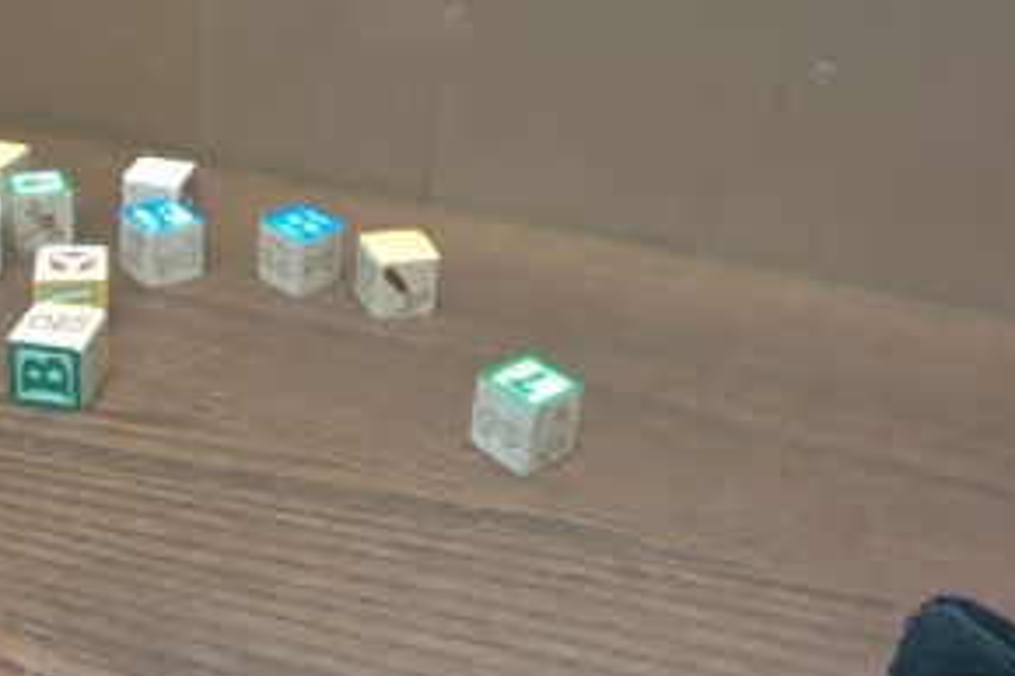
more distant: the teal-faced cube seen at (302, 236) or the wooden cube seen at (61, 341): the teal-faced cube
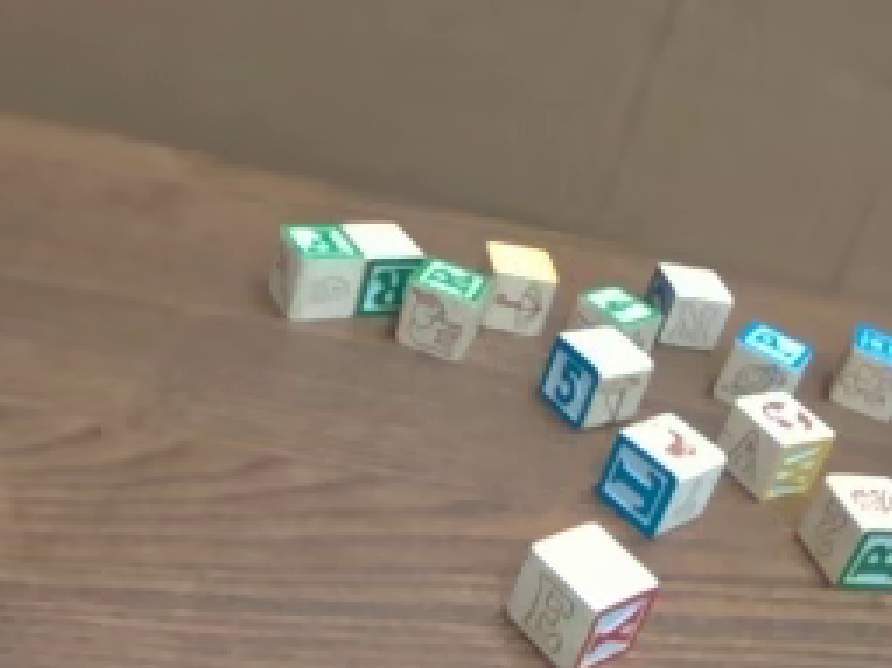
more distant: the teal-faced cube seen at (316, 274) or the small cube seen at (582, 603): the teal-faced cube
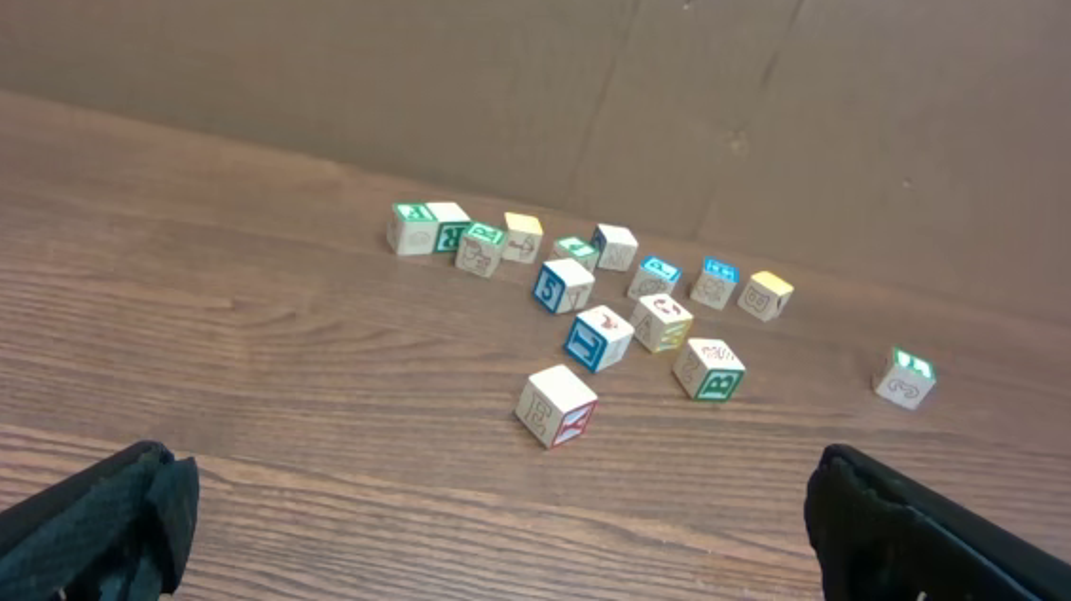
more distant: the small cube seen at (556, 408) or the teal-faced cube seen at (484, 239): the teal-faced cube
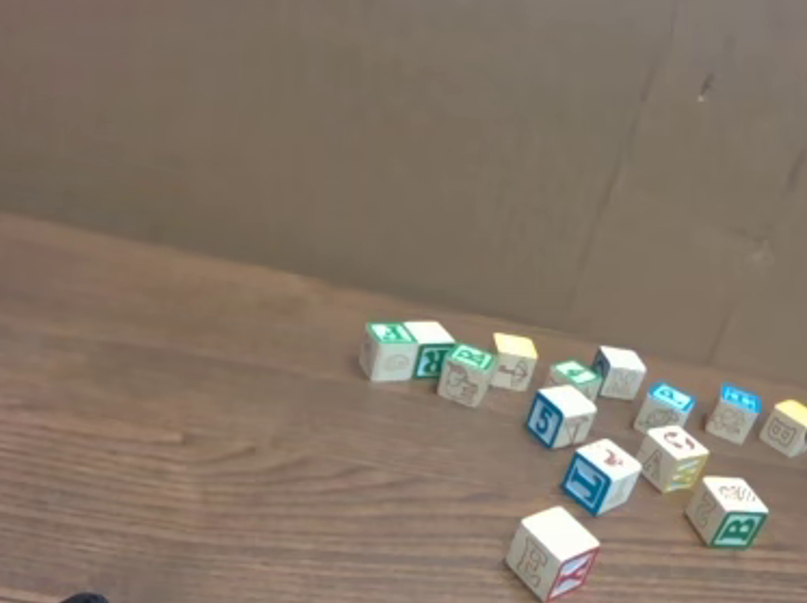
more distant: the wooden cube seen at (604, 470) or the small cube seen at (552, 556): the wooden cube
